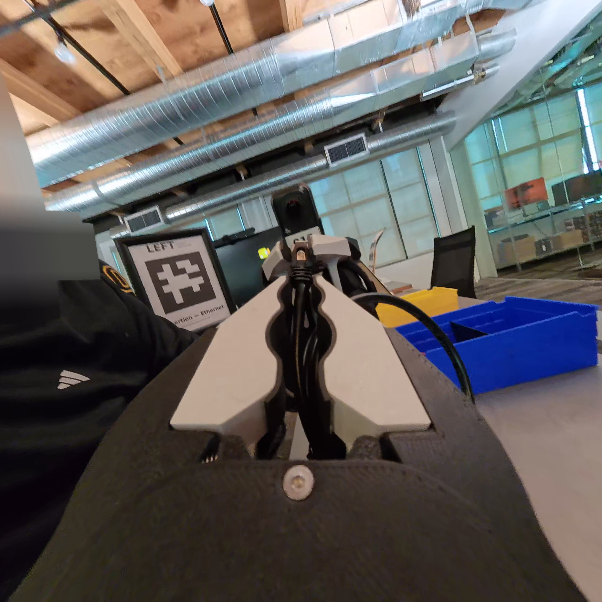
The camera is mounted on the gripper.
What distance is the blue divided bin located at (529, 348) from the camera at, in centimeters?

It's roughly 42.9 cm from the lens.

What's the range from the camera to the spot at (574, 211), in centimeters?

About 426.2 cm.

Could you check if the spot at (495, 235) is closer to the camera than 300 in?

Yes.

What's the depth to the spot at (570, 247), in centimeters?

Roughly 428.3 cm.

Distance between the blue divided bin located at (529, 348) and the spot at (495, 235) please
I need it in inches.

I get 213.8 in.

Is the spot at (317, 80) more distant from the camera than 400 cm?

No.

